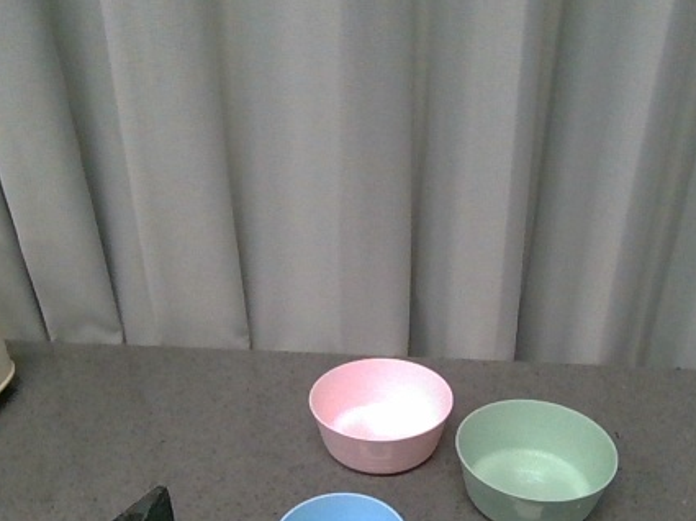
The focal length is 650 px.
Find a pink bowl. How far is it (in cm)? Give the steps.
Pixel: (379, 408)
Edge pixels: (315, 416), (446, 416)
Apparent size = 446 - 315 = 131 px
Actual size: about 11.3 cm
Depth = focal length * actual size / apparent size = 650 * 11.3 / 131 = 56.1 cm
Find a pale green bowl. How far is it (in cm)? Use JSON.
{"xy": [539, 464], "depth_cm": 53.7}
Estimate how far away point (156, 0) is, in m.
0.517
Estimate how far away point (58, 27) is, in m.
0.565
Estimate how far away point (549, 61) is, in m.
0.571
